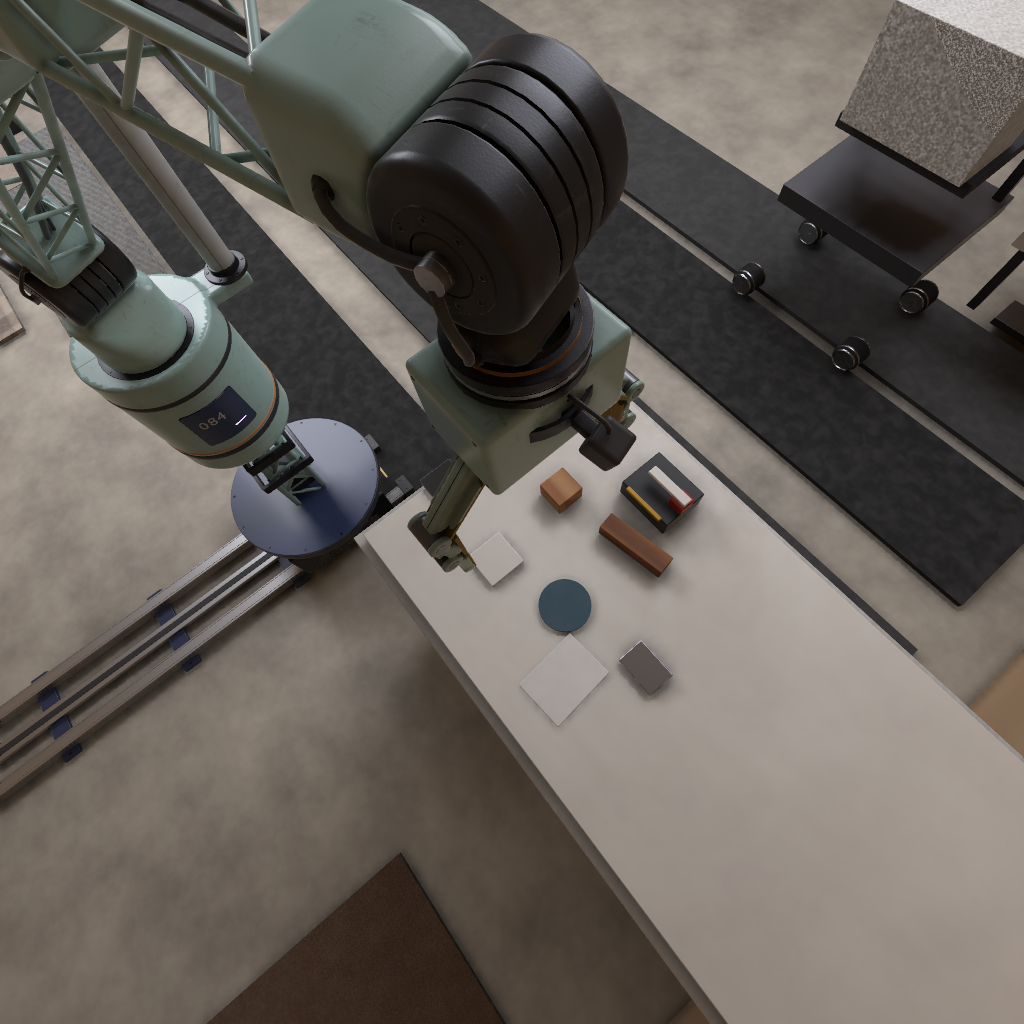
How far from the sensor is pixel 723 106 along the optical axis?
2629 millimetres

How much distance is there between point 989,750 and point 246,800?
1842 mm

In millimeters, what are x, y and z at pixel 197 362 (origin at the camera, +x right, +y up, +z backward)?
(-615, 292, -1064)

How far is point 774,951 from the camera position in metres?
0.740

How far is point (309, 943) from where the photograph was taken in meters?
1.513

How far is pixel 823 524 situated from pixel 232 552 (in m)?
2.062

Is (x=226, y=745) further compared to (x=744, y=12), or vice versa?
(x=744, y=12)

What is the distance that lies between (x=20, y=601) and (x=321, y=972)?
1658 millimetres

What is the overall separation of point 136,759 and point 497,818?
3.877 ft

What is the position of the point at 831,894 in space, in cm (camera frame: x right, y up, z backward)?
(44.4, -53.2, -75.7)

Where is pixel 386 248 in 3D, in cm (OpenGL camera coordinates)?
(-5.2, 11.0, -22.8)

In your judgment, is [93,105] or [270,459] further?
[270,459]

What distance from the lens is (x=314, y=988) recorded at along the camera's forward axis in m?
1.475

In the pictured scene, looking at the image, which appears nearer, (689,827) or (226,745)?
(689,827)

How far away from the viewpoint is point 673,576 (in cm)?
93.6

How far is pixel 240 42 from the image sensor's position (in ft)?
10.207

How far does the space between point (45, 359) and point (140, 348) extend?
2.004 meters

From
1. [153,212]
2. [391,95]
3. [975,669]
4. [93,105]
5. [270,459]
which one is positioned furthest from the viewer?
[153,212]

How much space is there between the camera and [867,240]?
167.6cm

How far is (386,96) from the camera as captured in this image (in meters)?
0.208

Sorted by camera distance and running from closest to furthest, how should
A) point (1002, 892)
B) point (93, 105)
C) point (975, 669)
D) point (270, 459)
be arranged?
point (1002, 892), point (93, 105), point (270, 459), point (975, 669)

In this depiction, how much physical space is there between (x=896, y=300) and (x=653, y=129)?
136.4cm

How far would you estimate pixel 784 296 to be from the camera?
216.4cm
